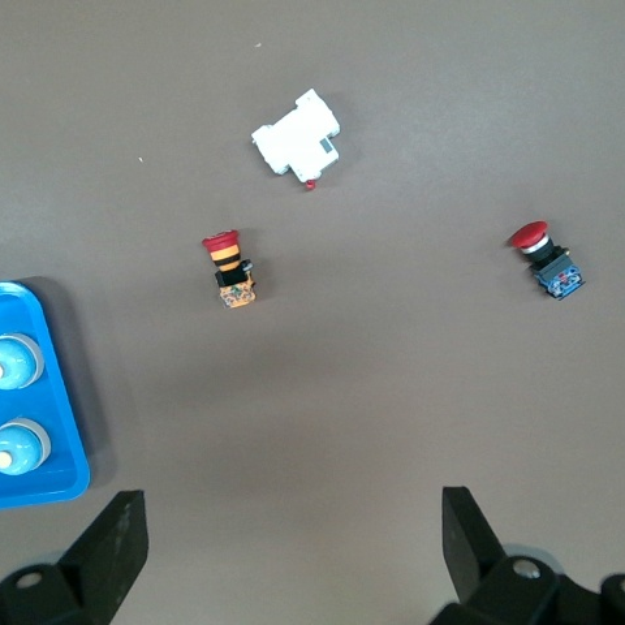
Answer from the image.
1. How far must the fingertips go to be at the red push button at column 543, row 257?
42.9 centimeters
